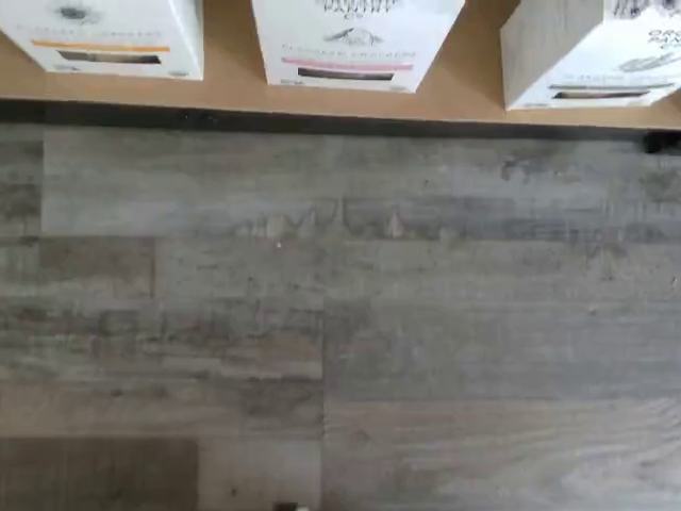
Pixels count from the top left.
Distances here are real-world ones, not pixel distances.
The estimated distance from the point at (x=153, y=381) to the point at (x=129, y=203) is 15.8 cm.
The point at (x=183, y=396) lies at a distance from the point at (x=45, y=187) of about 21.9 cm.
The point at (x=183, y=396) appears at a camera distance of 56.3 cm.
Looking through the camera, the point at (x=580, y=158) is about 60.4 cm away.
